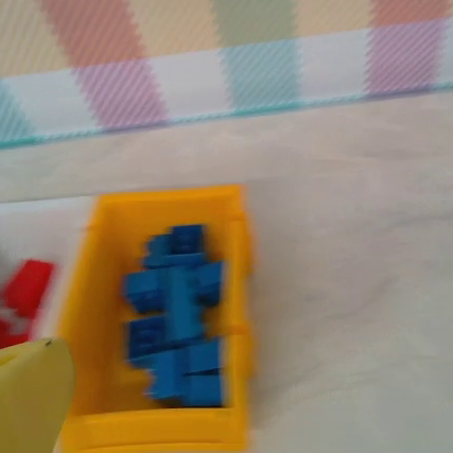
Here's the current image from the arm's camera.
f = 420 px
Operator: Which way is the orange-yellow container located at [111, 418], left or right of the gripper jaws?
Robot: left
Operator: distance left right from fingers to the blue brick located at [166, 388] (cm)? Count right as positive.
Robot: -7.3
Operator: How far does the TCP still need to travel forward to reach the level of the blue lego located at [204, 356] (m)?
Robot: 0.144
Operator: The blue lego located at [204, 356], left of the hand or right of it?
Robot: left
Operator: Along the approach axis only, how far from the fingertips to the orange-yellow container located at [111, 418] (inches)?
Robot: 4.0
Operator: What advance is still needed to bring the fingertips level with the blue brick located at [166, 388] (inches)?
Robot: 4.9
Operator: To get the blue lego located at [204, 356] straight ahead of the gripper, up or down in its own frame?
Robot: down
